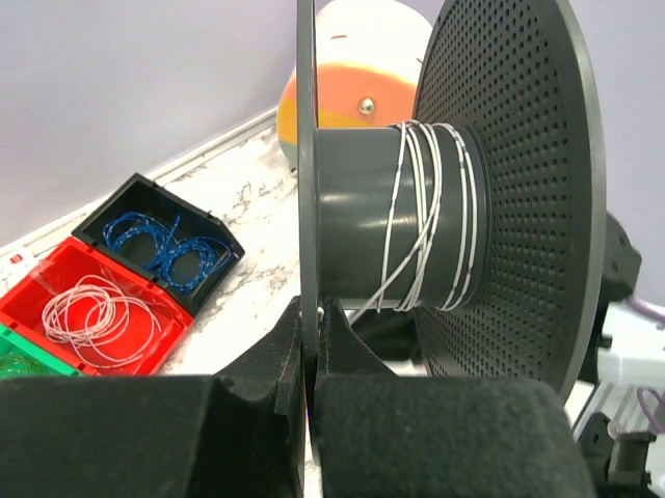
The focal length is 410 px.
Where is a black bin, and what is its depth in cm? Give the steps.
Pixel: (141, 196)
Edges: (106, 200), (223, 279)
Apparent size = √((223 − 106)² + (279 − 200)²) = 141 px
Real size ≈ 18.4 cm
Depth = focal length × real size / apparent size = 410 × 18.4 / 141 = 53.5 cm
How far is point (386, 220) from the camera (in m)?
0.15
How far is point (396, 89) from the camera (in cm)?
51.3
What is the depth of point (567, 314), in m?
0.11
